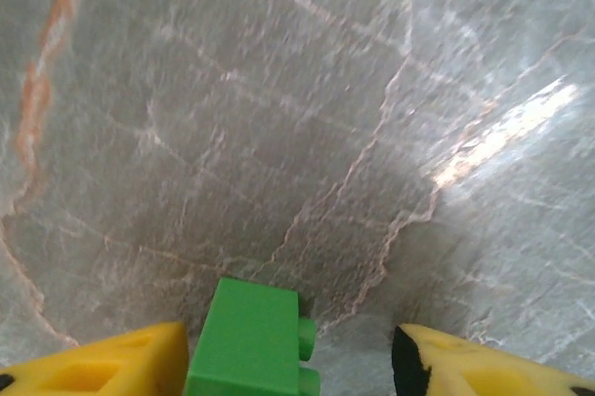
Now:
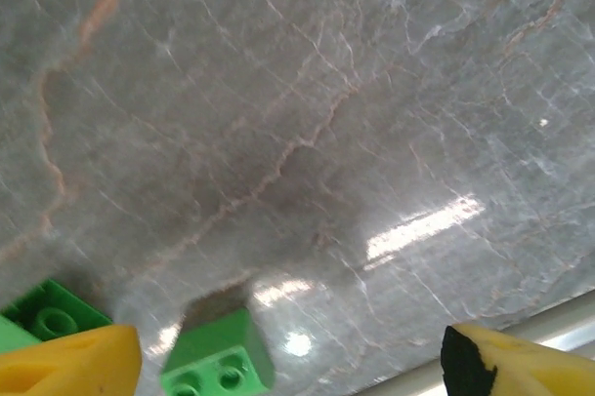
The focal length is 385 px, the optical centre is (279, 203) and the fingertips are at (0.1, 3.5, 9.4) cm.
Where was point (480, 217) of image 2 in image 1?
out of view
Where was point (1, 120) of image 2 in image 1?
out of view
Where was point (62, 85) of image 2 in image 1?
[27, 232]
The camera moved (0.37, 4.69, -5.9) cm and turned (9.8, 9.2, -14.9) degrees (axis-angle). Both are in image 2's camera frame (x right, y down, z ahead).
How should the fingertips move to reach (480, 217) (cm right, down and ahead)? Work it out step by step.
Same point in image 1: out of view, so can't triangulate
Depth by eye: about 15.2 cm
Right of the camera = (x - centre x) * depth / focal length = (480 - 279) * 15.2 / 385 = 7.9 cm
Down from the camera = (y - centre y) * depth / focal length = (217 - 203) * 15.2 / 385 = 0.6 cm
Offset = (right, down, depth) - fingertips = (7.9, 0.6, 15.2) - (0.1, 3.5, 9.4) = (7.8, -2.9, 5.8) cm
Would closing now pinch that exact spot? no
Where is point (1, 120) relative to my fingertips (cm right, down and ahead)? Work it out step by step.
Same point in image 1: out of view, so can't triangulate
Depth by eye: about 13.9 cm
Right of the camera: about -10.2 cm
Down from the camera: about -3.1 cm
Offset = (right, down, depth) - fingertips = (-10.2, -3.1, 13.9) - (0.1, 3.5, 9.4) = (-10.3, -6.6, 4.5) cm
Would closing now pinch that exact spot? no
